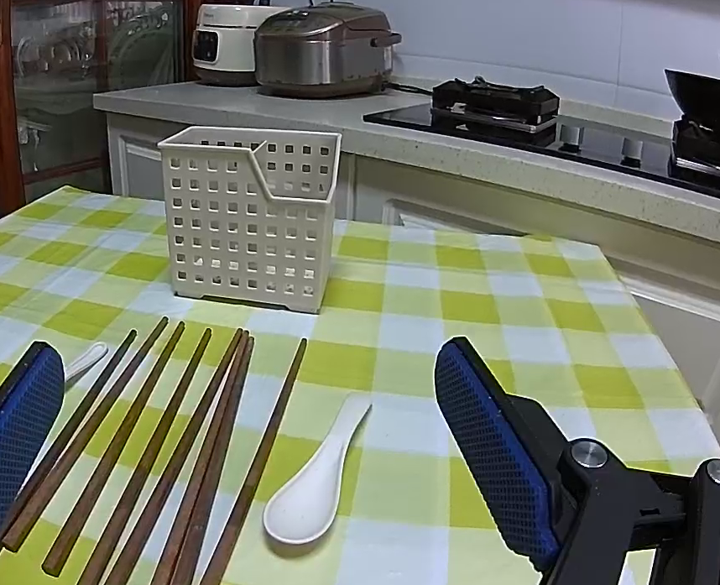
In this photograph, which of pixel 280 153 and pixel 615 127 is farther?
pixel 615 127

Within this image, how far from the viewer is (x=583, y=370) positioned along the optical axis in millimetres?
416

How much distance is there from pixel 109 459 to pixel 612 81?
1206 mm

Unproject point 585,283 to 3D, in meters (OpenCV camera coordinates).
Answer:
(0.261, -0.002, 0.560)

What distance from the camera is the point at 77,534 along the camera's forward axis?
0.753ft

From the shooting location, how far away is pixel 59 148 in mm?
1243

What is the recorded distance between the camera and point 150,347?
392 millimetres

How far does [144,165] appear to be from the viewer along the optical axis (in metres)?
1.14

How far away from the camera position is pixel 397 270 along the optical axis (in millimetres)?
559

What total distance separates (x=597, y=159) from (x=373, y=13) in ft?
2.24

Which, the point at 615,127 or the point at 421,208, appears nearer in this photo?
the point at 421,208

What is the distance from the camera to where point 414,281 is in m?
0.54

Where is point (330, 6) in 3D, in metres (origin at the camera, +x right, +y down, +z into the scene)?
(-0.047, -0.649, 1.059)

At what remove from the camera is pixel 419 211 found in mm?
794

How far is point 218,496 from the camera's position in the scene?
0.28 meters

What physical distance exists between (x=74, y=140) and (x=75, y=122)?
0.06 meters

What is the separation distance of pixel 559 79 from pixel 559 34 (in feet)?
0.35

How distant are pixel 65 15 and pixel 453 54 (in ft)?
3.48

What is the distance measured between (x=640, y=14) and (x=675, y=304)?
722 millimetres

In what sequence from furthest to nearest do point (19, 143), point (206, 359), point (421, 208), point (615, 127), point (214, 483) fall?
point (19, 143)
point (615, 127)
point (421, 208)
point (206, 359)
point (214, 483)

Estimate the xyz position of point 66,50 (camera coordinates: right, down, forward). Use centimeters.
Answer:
(-79.5, -65.9, 114.8)

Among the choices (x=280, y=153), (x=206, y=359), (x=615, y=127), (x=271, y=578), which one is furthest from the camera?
(x=615, y=127)

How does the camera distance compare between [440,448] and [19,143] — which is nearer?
[440,448]
